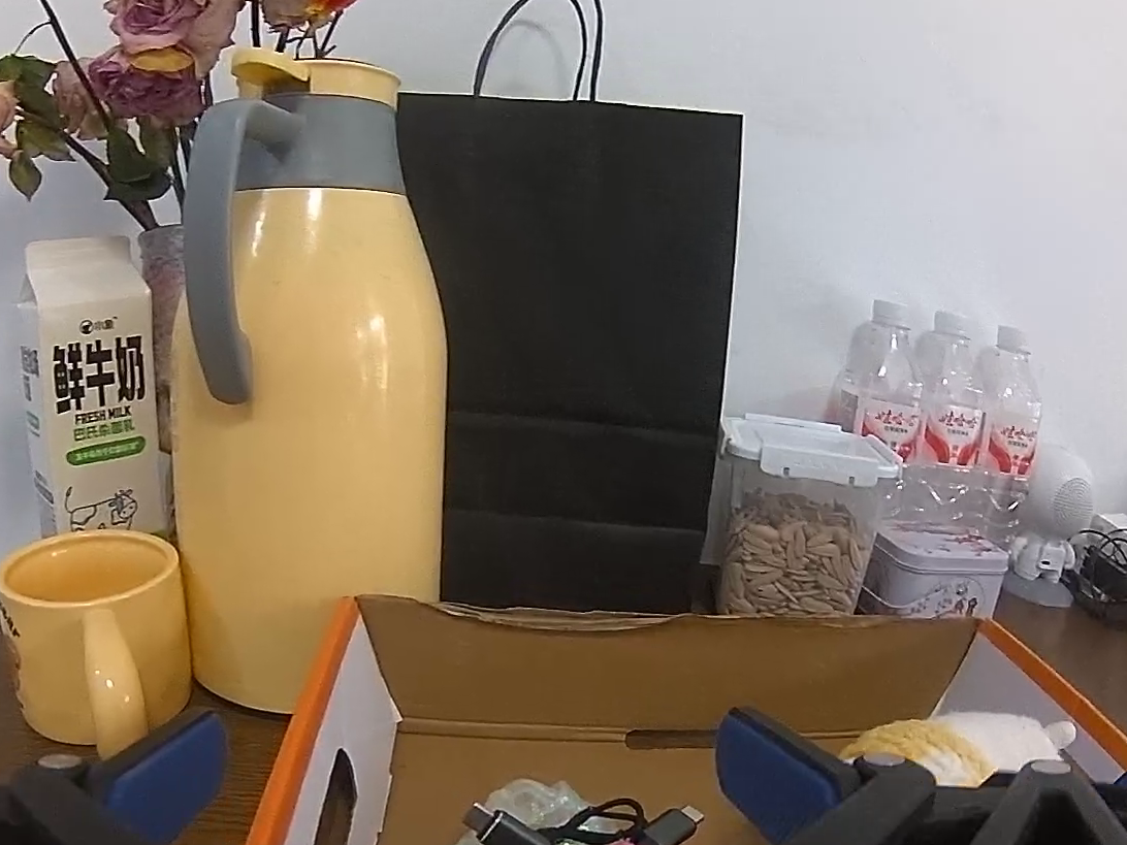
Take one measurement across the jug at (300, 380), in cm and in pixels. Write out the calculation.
Physical size ≈ 13.0 cm
Edges: (173, 378), (445, 383)
Apparent size = √((445 − 173)² + (383 − 378)²) = 272 px
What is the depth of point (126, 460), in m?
0.432
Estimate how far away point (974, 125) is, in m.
0.480
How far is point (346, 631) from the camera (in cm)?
31.0
